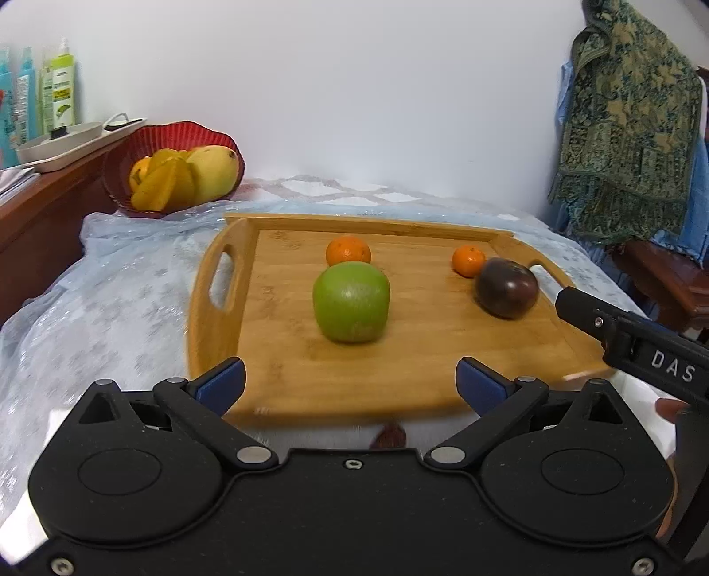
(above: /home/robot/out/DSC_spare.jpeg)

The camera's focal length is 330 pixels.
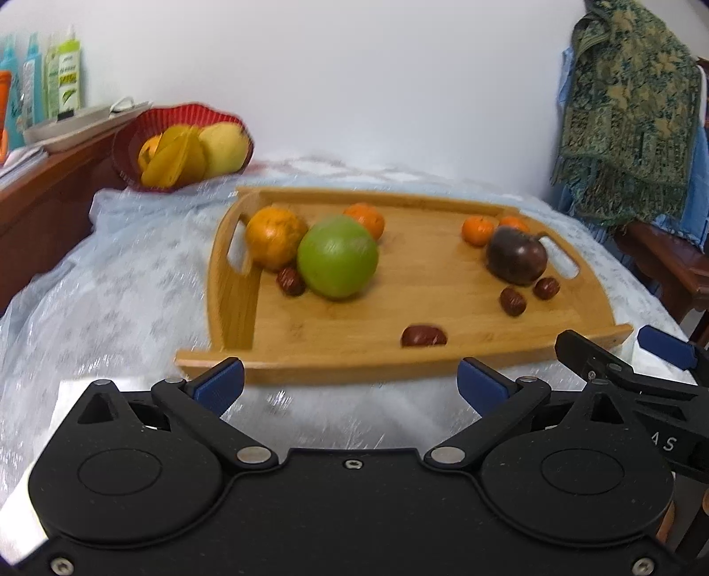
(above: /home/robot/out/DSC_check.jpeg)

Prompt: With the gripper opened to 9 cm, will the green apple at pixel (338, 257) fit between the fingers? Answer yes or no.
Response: Yes

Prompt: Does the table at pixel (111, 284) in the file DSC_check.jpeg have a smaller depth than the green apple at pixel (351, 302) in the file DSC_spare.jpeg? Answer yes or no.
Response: No

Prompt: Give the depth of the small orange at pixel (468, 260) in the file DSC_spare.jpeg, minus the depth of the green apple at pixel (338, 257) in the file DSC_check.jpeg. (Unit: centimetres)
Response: 11.2

